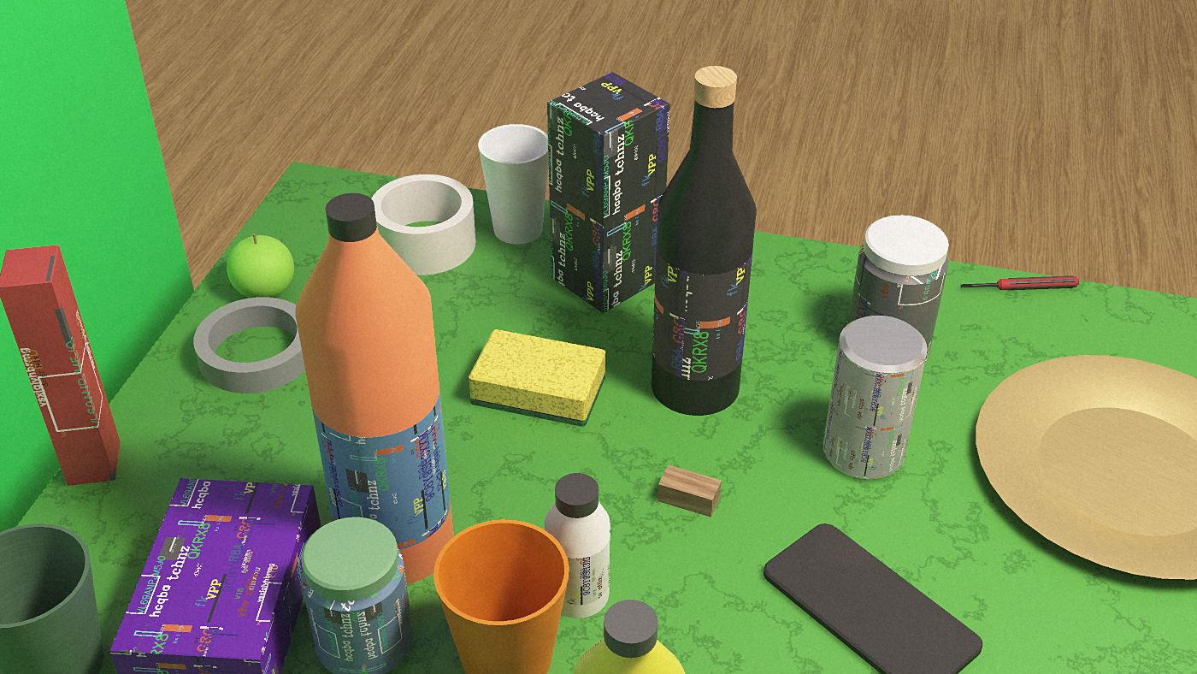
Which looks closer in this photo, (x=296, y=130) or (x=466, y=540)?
(x=466, y=540)

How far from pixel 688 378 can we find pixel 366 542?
0.329 m

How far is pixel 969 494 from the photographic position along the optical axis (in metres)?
1.096

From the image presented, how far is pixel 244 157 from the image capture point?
316.2 centimetres

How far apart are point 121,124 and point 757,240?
0.659m

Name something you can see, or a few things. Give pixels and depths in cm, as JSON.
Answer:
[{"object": "cup", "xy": [515, 180], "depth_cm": 128.5}, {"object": "box", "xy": [60, 363], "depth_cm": 101.9}]

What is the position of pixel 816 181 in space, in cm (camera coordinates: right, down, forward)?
(48.6, -34.7, 309.7)

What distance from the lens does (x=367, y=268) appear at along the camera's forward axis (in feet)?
2.832

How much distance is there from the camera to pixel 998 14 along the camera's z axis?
3694mm

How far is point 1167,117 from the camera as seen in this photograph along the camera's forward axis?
3.307m

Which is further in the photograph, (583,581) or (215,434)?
(215,434)

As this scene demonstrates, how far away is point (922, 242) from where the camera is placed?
44.98 inches

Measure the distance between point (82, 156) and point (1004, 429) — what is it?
2.965 ft

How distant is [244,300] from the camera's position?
1238mm

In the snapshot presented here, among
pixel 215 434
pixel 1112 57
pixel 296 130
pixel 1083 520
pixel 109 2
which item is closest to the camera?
pixel 1083 520

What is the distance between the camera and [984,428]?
1130 mm

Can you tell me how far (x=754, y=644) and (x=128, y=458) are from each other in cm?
52.4

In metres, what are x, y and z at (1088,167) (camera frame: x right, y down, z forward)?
(1.112, -0.385, 3.145)
